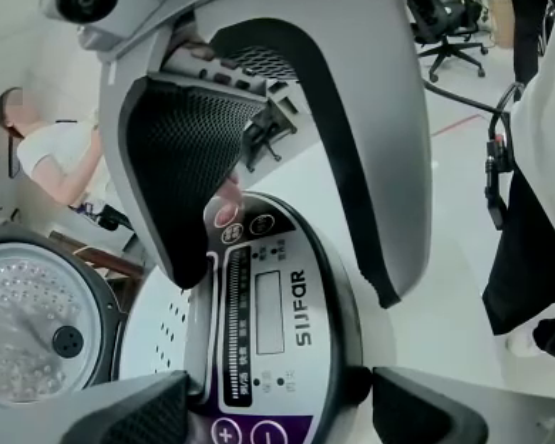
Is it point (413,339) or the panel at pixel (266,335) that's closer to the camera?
The panel at pixel (266,335)
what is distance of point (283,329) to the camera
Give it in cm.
Around 7.7 cm
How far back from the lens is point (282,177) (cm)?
Around 53.5 cm
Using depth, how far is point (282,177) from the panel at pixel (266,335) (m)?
Around 0.483 m
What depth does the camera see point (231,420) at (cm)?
Around 6.0 cm
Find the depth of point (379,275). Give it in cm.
Around 8.3 cm
